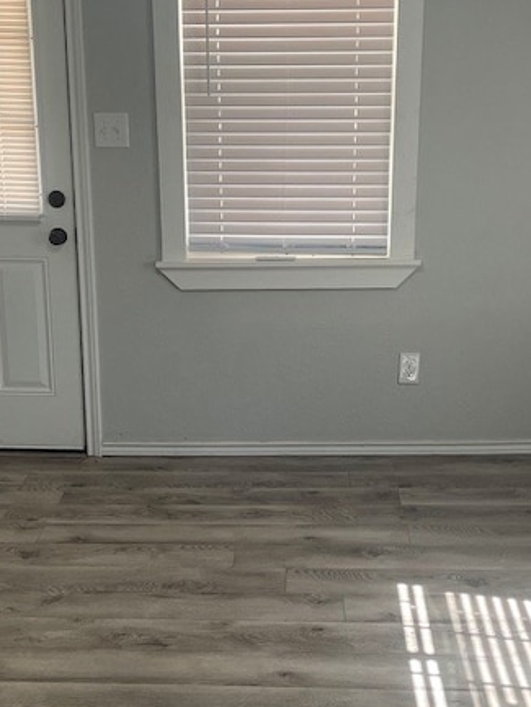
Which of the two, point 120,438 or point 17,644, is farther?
point 120,438

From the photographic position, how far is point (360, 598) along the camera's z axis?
283cm

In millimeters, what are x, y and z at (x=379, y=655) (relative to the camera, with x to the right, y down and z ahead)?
(318, 838, 2547)

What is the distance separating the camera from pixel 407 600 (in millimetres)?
2813

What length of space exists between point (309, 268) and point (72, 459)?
50.6 inches

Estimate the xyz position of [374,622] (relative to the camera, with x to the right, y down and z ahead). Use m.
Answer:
(0.32, 0.79, 2.70)

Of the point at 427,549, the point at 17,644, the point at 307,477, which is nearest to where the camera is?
the point at 17,644

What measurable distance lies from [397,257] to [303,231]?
15.3 inches

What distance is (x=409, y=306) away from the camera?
12.2 ft

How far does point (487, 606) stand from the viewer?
2.77 meters

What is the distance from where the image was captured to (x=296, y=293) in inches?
146

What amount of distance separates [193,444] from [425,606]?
1423mm

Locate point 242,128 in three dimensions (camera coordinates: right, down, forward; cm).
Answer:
(-9, -87, 352)

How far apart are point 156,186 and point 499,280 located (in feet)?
4.64

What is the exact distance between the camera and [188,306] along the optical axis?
3740mm

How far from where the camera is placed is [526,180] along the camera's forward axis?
11.7ft

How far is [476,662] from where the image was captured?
99.1 inches

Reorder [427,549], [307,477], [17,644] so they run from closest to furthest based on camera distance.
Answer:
[17,644] < [427,549] < [307,477]

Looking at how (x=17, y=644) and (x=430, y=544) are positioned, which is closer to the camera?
(x=17, y=644)

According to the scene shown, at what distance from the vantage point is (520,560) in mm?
3028

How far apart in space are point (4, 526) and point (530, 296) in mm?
2208

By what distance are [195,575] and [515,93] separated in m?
2.13

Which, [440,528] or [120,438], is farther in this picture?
[120,438]
